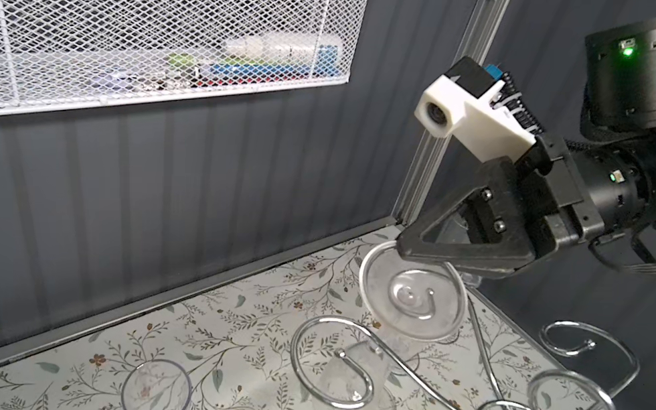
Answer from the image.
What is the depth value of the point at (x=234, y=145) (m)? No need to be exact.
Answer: I'd say 0.62 meters.
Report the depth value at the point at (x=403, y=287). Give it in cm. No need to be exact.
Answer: The camera is 30 centimeters from the point at (x=403, y=287).
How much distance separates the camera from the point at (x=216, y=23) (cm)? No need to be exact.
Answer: It's 39 centimeters away.
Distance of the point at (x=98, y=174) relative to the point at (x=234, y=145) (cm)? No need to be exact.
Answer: I get 18 centimeters.
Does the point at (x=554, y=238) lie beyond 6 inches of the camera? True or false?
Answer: True.
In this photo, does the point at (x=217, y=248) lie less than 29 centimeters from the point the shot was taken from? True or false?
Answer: False.
